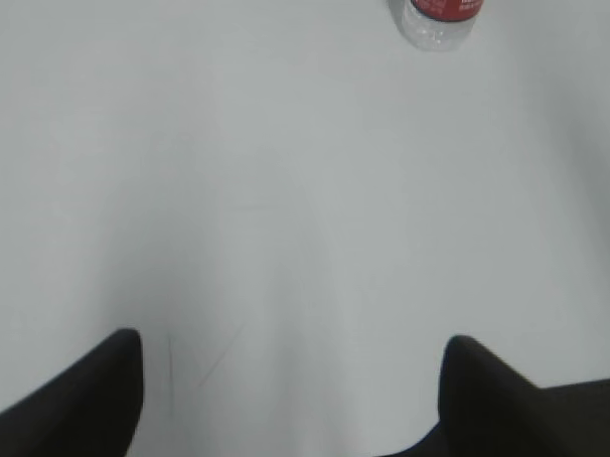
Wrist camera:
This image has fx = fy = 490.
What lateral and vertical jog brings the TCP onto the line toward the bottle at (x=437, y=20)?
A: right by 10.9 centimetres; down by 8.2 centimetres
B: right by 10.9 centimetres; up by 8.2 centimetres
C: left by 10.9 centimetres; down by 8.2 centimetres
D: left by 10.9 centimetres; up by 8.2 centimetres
B
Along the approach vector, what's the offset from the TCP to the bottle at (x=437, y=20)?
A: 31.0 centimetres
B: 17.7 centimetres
A
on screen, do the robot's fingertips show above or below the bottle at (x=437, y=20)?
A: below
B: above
A
